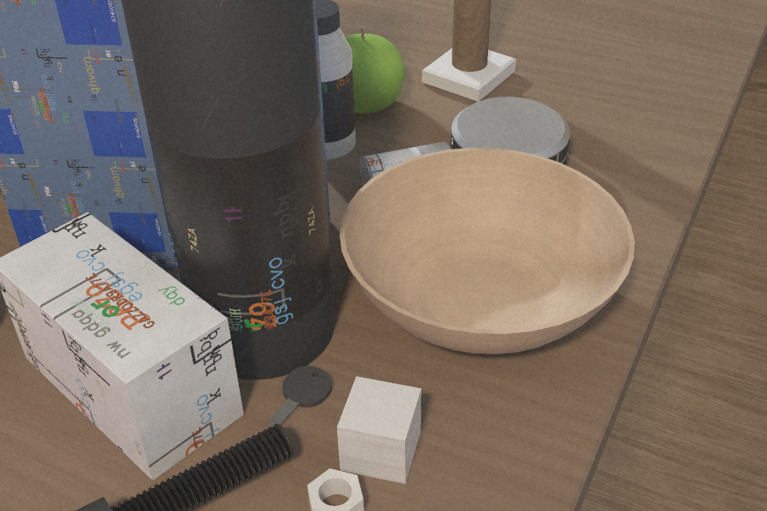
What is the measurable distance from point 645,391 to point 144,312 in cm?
137.0

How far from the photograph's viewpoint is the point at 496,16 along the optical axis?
2.956 ft

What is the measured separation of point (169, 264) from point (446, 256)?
180mm

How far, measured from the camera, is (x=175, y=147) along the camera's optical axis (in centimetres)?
46.5

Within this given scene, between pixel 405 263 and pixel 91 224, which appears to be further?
pixel 405 263

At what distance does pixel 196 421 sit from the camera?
1.680ft

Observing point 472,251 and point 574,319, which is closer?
point 574,319

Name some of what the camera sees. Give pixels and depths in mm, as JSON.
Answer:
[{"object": "bowl", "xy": [486, 248], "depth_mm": 639}, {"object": "bolt", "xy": [209, 475], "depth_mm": 483}]

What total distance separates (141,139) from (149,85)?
0.122 metres

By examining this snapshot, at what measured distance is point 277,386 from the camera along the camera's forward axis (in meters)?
0.557

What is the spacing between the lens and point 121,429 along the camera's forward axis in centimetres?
50.3

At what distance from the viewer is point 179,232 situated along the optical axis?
0.507 m

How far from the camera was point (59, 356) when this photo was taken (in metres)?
0.521

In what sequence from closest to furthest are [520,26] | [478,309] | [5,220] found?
[478,309] → [5,220] → [520,26]

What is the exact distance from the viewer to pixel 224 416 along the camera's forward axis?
52.9cm

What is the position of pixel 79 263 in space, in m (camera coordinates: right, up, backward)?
(-0.164, -0.005, -0.525)

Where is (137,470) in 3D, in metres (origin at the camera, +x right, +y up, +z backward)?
(-0.130, -0.114, -0.514)

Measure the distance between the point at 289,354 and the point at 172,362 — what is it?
0.305ft
